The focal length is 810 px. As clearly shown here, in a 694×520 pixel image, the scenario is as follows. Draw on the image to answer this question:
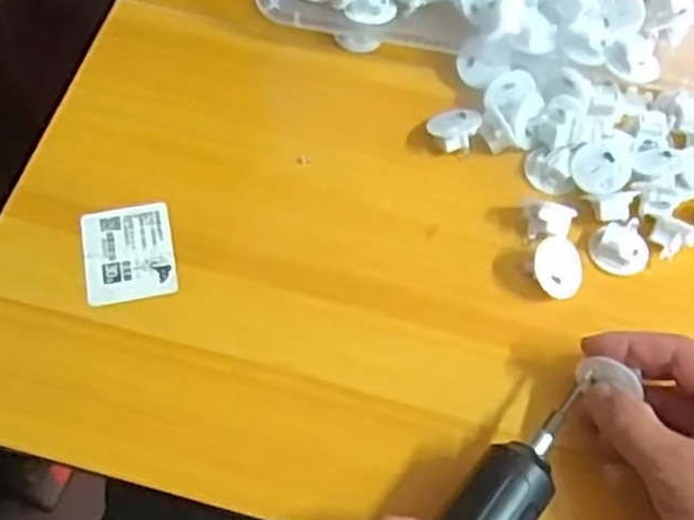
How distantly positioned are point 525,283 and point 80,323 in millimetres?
247

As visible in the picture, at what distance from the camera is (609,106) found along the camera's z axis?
1.654 feet

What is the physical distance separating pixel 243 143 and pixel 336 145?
0.185 feet

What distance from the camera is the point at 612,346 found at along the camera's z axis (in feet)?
1.31

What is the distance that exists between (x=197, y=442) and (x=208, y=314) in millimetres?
72

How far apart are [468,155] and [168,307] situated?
0.20 meters

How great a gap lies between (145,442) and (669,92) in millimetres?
376

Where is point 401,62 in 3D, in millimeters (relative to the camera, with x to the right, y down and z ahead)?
(35, -127, 524)

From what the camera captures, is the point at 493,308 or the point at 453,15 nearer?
the point at 493,308

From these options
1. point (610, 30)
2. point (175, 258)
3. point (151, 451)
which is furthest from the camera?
point (610, 30)

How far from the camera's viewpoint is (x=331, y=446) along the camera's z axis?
418mm

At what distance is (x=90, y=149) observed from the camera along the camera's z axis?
1.570 feet

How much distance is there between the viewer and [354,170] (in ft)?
1.60

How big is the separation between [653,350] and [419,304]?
0.13m

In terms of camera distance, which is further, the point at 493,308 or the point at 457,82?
the point at 457,82

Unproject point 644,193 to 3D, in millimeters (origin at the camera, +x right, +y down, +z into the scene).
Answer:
(174, -39, 476)

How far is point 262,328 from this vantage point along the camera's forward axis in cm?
44.6

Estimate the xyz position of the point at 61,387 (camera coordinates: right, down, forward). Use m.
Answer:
(-0.147, 0.066, 0.417)

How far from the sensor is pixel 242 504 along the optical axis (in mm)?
395

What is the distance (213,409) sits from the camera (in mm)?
423

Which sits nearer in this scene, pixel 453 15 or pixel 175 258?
pixel 175 258

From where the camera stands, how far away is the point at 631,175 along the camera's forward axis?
18.83 inches

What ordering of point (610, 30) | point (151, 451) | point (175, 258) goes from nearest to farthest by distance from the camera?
point (151, 451) → point (175, 258) → point (610, 30)
